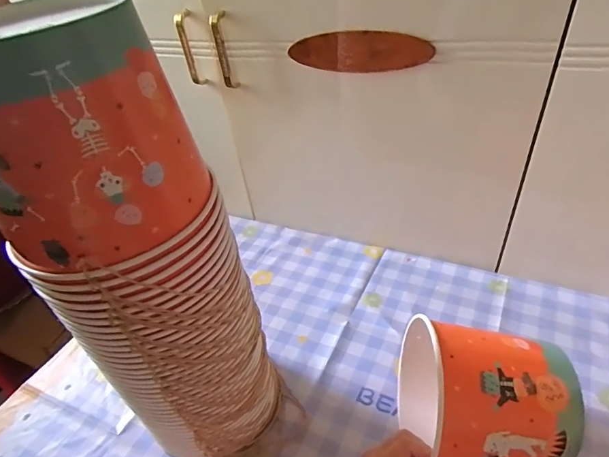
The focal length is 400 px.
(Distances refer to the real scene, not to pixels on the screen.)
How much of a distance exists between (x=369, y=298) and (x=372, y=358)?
0.11 m

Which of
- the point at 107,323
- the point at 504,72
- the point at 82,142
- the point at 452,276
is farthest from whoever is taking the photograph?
the point at 504,72

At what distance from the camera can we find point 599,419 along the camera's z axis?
45.0 centimetres

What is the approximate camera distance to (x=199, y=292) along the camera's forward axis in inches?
12.63

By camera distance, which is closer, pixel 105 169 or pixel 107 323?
pixel 105 169

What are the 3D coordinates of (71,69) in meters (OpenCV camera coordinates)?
(-0.128, -0.086, 0.232)

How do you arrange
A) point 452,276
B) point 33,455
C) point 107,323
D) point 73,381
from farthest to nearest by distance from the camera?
point 452,276 → point 73,381 → point 33,455 → point 107,323

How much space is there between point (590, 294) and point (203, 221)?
0.59 meters

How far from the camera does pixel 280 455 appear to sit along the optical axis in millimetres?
452

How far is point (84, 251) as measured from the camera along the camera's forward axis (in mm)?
260

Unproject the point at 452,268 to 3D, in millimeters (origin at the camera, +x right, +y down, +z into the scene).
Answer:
(249, 69, 670)

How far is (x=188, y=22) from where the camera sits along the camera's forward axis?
650mm

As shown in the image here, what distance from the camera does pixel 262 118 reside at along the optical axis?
30.01 inches

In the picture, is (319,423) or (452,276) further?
(452,276)

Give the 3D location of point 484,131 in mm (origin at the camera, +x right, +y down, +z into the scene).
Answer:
(369, -193, 846)

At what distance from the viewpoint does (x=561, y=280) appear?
0.61m

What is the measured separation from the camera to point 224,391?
1.297 feet

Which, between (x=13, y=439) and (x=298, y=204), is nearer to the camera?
(x=13, y=439)

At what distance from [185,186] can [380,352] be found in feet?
1.25

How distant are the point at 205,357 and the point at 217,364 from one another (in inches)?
0.78

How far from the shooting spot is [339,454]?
17.70 inches

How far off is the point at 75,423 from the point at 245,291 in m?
0.33

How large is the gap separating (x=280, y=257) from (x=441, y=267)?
28.3 cm
